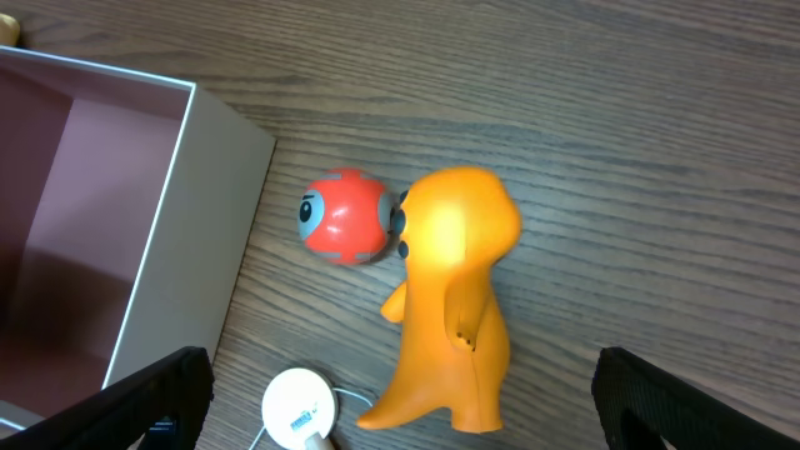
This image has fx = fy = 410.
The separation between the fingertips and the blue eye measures 14.7 cm.
